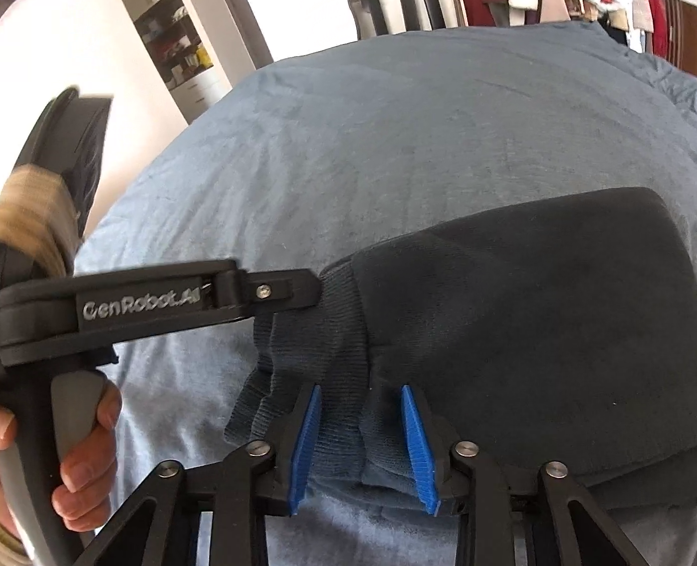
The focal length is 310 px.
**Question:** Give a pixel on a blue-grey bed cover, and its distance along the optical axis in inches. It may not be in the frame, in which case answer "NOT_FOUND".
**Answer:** 406,127, 12.9 in

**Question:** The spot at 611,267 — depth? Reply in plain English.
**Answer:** The depth of the spot at 611,267 is 5.0 in.

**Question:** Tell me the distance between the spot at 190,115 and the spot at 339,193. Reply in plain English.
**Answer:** The distance separating the spot at 190,115 and the spot at 339,193 is roughly 142.6 in.

